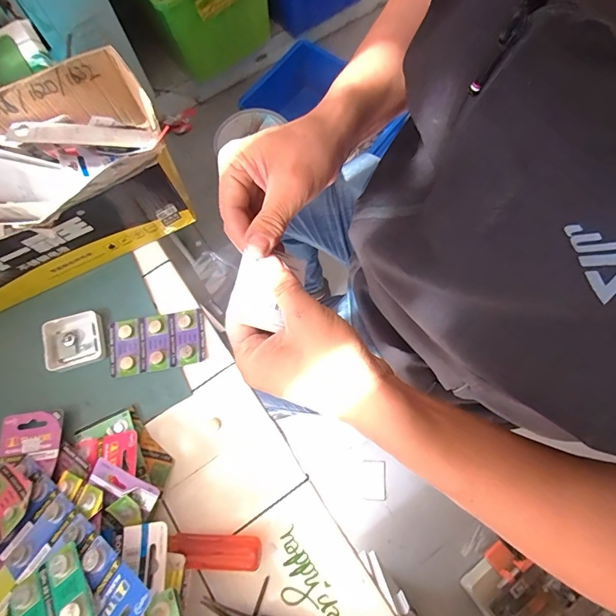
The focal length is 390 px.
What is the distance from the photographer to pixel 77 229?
12.35 inches

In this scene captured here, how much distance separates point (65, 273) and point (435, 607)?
100.4 centimetres

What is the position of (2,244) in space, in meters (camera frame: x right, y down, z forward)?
(-0.226, -0.047, 0.290)

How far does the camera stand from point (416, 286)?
0.26m

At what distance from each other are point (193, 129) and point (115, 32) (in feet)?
1.11

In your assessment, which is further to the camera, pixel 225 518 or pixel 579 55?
pixel 225 518

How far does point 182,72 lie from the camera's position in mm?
1245

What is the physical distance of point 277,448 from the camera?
0.32 m

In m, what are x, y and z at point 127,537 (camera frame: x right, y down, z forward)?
(-0.125, 0.159, 0.272)

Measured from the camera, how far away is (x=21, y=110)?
1.136 feet

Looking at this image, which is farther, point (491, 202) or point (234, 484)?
point (234, 484)

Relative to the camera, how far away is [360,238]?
0.30 m

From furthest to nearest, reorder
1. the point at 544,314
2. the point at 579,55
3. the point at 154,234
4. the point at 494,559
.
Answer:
the point at 494,559, the point at 154,234, the point at 544,314, the point at 579,55

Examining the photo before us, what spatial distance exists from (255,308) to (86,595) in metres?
0.20

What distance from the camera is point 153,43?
114.7cm

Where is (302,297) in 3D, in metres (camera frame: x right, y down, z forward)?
(-0.003, -0.006, 0.243)

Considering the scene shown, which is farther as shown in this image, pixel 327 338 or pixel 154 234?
pixel 154 234

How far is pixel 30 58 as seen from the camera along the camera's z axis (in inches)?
18.07

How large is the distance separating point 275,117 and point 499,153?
1018 mm

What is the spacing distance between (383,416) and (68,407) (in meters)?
0.27

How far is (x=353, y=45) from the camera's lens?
142.6 cm

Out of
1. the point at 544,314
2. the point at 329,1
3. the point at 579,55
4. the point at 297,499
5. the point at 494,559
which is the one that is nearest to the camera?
the point at 579,55

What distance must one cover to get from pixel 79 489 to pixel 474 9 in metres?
0.37
